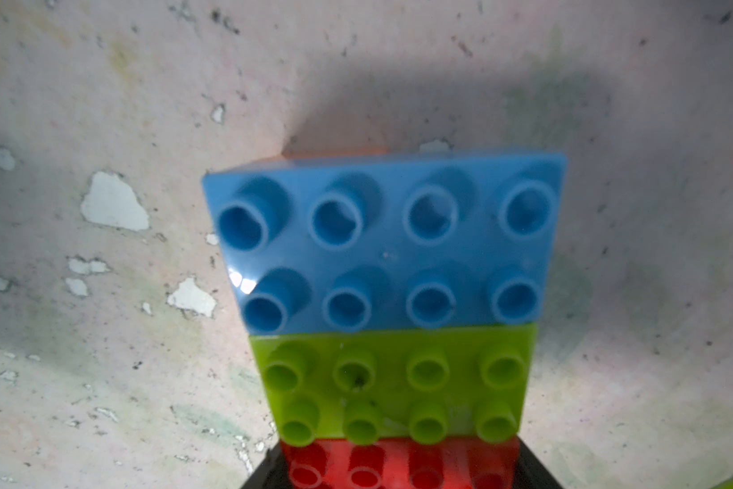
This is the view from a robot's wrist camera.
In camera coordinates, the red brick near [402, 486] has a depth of 8.1 cm.
